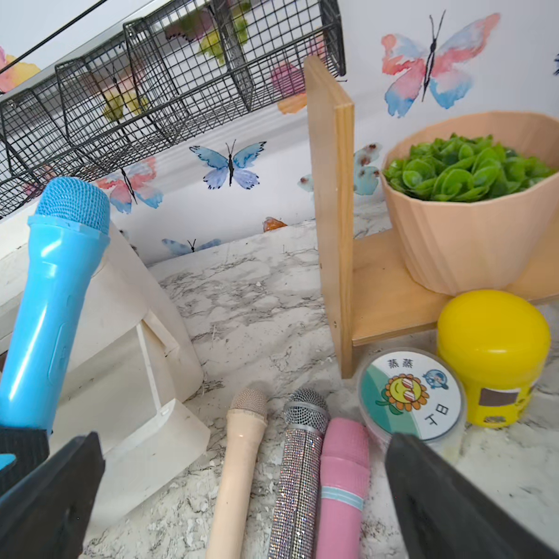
Whats the length of the yellow jar Answer: Around 12 centimetres.
Please tell me the depth of the yellow jar as seen from the camera. Answer: Around 24 centimetres.
Tell me which of the blue microphone and the round tub is more distant from the lens. Answer: The round tub.
